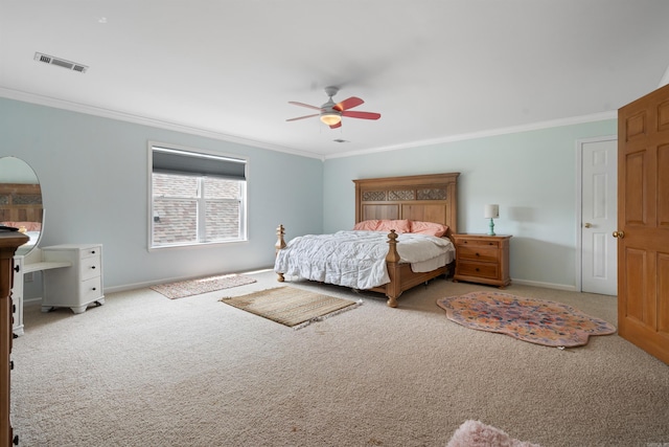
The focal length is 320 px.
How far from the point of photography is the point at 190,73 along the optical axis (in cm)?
310

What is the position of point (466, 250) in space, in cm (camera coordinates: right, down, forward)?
(206, 42, 494)

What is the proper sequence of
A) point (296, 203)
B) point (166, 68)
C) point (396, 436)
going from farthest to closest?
point (296, 203)
point (166, 68)
point (396, 436)

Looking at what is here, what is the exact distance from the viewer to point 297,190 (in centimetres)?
682

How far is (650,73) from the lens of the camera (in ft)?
10.0

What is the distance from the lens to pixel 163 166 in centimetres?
488

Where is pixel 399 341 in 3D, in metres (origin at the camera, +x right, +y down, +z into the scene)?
(0.57, 1.02, 2.75)

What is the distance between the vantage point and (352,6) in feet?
6.89

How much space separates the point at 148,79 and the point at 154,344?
2571 millimetres

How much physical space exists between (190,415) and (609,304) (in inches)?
182

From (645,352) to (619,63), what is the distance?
247cm

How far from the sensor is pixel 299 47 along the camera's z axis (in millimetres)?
2609

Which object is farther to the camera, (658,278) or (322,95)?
(322,95)

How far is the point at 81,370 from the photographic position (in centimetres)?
226

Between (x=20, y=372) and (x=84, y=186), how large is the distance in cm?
262

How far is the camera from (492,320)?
3213 mm

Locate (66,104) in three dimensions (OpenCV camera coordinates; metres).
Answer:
(-3.29, -1.46, 3.89)

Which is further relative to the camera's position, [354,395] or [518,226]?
[518,226]

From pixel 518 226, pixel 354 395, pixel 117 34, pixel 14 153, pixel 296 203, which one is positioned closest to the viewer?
pixel 354 395

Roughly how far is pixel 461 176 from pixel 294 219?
11.1 feet

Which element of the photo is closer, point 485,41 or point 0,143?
point 485,41

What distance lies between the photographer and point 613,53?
106 inches

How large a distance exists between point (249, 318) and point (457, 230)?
12.4 ft
